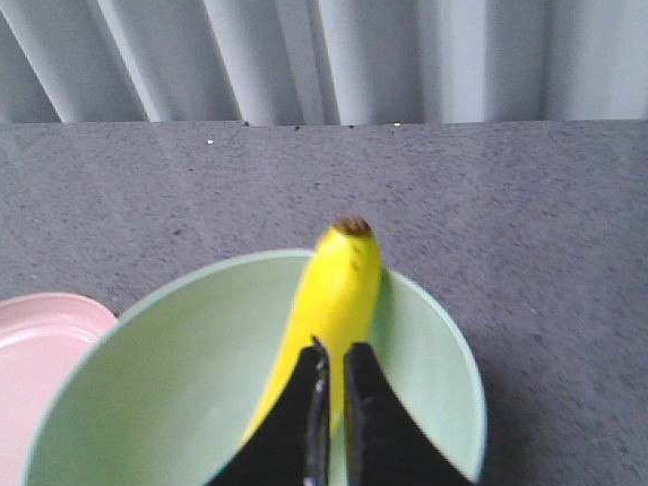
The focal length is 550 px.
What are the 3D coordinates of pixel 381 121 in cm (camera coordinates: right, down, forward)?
(6.6, -14.0, 63.5)

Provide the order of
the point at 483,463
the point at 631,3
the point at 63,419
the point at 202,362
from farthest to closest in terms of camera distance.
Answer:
the point at 631,3
the point at 202,362
the point at 483,463
the point at 63,419

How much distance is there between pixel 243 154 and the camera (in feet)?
2.016

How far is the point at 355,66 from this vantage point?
0.592 meters

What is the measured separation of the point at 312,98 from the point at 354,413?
0.594 m

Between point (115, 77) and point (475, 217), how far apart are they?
19.96 inches

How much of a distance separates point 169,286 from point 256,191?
251 millimetres

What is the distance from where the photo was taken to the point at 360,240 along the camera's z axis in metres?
0.263

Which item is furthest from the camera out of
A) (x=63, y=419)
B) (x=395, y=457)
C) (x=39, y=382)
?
(x=39, y=382)

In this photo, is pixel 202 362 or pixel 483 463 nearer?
pixel 483 463

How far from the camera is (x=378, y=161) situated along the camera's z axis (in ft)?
1.807

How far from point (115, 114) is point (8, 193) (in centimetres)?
17.9

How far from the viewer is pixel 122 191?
60.2 centimetres

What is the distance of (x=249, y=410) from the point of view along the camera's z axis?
0.329 meters

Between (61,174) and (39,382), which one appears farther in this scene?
(61,174)

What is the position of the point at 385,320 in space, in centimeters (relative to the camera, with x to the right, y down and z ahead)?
(3.3, 4.1, 29.5)

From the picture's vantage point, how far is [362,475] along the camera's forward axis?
0.070 m

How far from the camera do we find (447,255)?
0.429m

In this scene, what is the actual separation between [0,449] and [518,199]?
421 mm

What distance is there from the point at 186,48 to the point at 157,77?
6.2 cm

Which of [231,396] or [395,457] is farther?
[231,396]

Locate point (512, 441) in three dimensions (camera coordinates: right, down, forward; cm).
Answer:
(10.4, 10.9, 30.7)

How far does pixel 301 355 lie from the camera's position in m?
0.107
